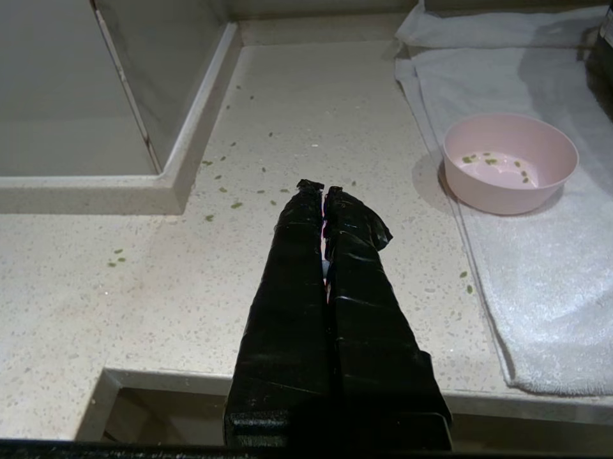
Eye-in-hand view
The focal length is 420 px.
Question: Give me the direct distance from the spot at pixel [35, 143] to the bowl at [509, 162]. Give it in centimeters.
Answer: I'd say 49.6 centimetres.

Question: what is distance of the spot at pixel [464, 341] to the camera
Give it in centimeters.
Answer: Around 33.6 centimetres.

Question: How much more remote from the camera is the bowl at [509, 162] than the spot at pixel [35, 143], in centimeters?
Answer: Close to 6.5 centimetres.

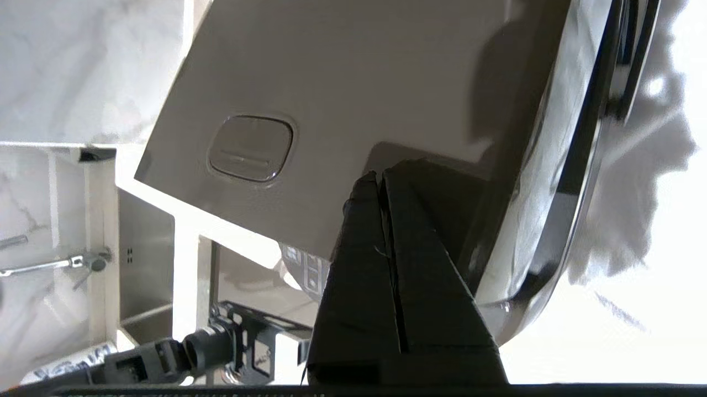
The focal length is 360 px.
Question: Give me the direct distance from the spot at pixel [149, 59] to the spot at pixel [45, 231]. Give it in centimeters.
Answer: I'd say 71.9 centimetres.

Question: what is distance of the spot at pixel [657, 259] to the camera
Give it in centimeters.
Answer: Around 31.1 centimetres.

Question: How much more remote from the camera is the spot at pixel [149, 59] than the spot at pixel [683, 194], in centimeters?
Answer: Close to 37.9 centimetres.

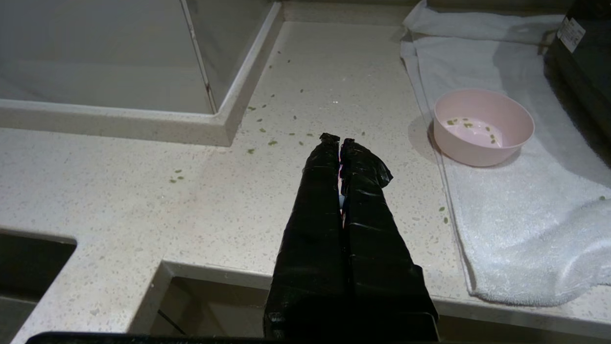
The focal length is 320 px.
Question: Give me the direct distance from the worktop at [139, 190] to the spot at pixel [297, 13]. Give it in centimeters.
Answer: I'd say 52.7 centimetres.

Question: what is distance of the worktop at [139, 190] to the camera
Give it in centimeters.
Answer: Around 39.9 centimetres.

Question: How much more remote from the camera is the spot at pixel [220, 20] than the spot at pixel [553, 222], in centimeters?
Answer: Close to 6.4 centimetres.

